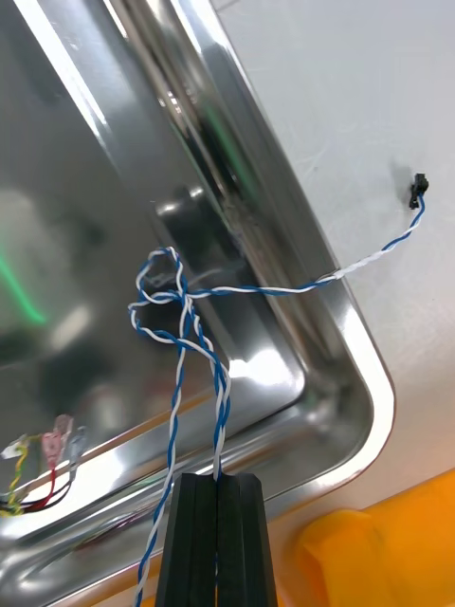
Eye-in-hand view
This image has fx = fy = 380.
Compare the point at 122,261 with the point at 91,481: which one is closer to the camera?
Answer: point at 122,261
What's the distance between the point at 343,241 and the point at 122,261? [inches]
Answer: 3.9
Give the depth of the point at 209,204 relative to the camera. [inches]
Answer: 6.3
